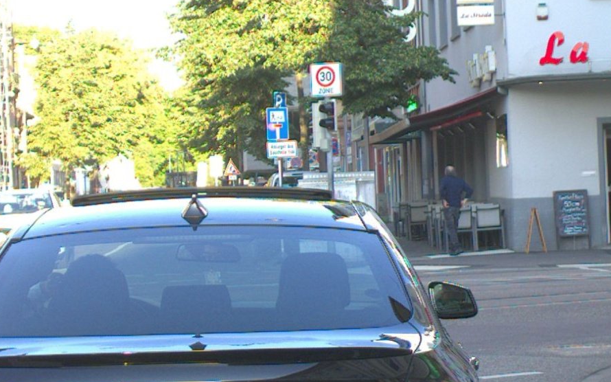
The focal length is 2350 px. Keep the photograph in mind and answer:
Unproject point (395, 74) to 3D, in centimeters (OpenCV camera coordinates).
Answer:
(178, -230, 4683)

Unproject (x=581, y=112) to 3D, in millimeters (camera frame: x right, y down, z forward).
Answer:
(5204, -1467, 44353)

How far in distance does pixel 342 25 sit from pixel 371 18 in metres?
0.62

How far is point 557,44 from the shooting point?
44316 millimetres

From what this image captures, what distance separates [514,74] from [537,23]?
9.21 feet

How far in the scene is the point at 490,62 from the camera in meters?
50.4

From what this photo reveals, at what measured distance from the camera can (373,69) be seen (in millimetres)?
46957

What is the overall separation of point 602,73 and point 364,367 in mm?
36970

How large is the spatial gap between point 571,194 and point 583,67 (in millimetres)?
2373

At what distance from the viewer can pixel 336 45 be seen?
47448mm

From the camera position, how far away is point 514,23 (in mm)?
44576

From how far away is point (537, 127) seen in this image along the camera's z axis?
4433 cm

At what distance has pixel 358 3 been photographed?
158 ft

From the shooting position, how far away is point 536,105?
4438 cm

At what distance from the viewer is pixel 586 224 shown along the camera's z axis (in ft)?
145

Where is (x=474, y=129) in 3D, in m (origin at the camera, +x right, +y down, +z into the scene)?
(3.99, -1.43, 55.50)
